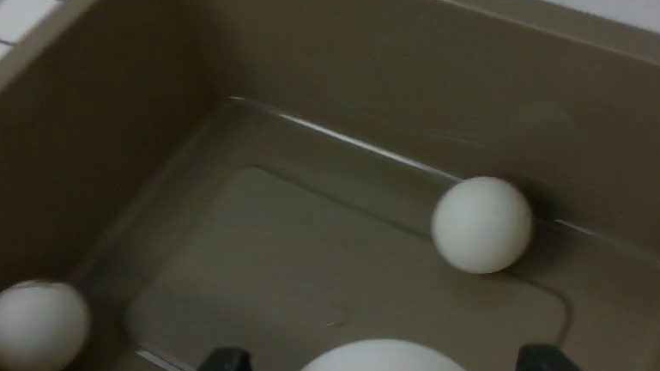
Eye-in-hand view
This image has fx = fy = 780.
Compute the depth of the point at x=554, y=316 in camera coordinates.
1: 55.9 cm 2: 19.6 cm 3: 94.5 cm 4: 33.1 cm
Answer: 4
For this image, determine the depth of the point at x=123, y=80.
1: 37.6 cm 2: 78.0 cm
Answer: 1
What's the camera's distance to the point at x=28, y=88?
1: 3.3 cm 2: 15.3 cm 3: 33.1 cm 4: 7.1 cm
Answer: 3
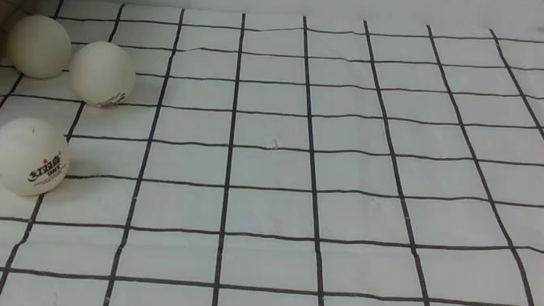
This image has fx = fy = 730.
Compute the depth of the point at x=165, y=50 in camera coordinates.
1: 157.8 cm 2: 109.7 cm 3: 76.3 cm 4: 53.1 cm
Answer: 4
For this image, determine the depth of the point at x=159, y=19.
1: 57.0 cm 2: 84.1 cm
Answer: 1
What's the camera's distance to the point at x=344, y=113?
1: 66.8 cm 2: 47.2 cm 3: 33.3 cm
Answer: 2
